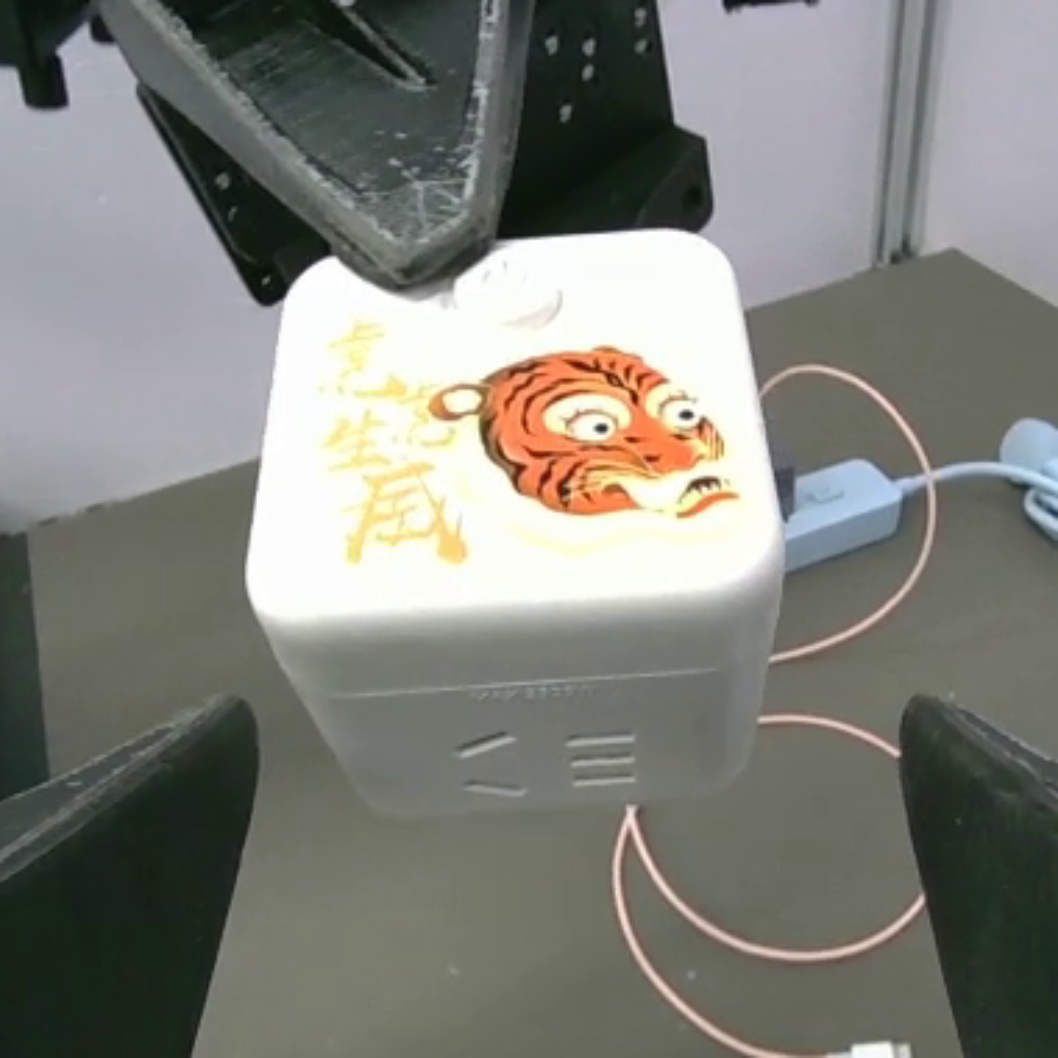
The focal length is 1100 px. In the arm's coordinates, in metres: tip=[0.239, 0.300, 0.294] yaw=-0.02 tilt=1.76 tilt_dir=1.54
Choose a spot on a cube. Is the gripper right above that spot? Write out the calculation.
Cube: at (519, 527)
Where the gripper would land: (579, 725)
Error right in the picture ≈ -0.004 m
Error up in the picture ≈ -0.014 m (measured parallel to the ground, though from here the point appears above the landing spot)
Picture right, in the arm's axes = (cos(yaw), sin(yaw)) = (cos(-0.02), sin(-0.02)) = (1.000, -0.020)
Picture up, in the arm's axes = (-sin(yaw), cos(yaw)) = (0.020, 1.000)
Move = error right · picture right + error up · picture up = -0.004 · (1.000, -0.020) + (-0.014) · (0.020, 1.000) = (-0.004, -0.014) m
New position = tip + move = (0.239, 0.300) + (-0.004, -0.014) = (0.235, 0.286) m
Length of the move = √((-0.004)² + (-0.014)²) = 0.015 m
Lined up (within 0.02 m)? 0.015 < 0.02, so yes
